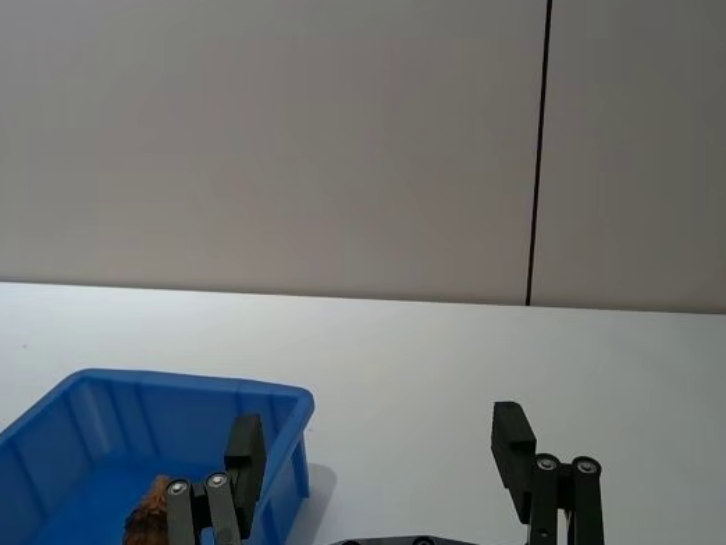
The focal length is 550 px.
Input: Can you tell if pixel (513, 53) is closer to the camera than pixel (238, 289)? (Y/N)
Output: Y
Input: Which of pixel (216, 14) and pixel (712, 515) is the camera farther from?
Output: Pixel (216, 14)
Input: How far off is pixel (498, 516) from whoever took this picture in cm?
Output: Approximately 33.6 centimetres
Input: Need depth of pixel (545, 235) from the camera. (in cm)
Output: Approximately 53.8 centimetres
Input: Determine the distance from pixel (545, 235) to pixel (238, 289). (in cm)
Output: Approximately 34.7 centimetres
Input: does pixel (479, 36) exceed 76 centimetres in distance from the camera
(Y/N)
Output: N
